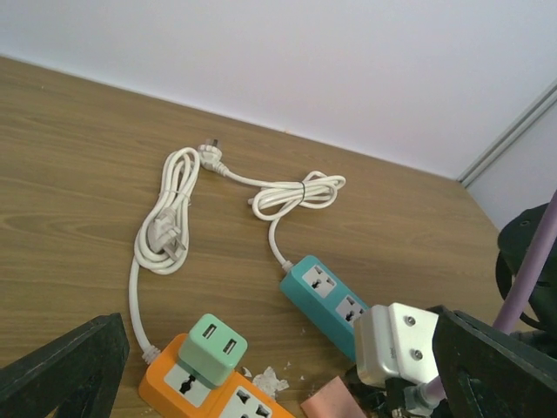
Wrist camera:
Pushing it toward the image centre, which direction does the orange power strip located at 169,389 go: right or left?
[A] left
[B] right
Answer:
B
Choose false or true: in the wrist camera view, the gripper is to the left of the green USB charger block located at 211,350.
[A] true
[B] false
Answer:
B
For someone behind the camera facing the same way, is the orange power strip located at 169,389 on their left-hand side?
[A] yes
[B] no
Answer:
A
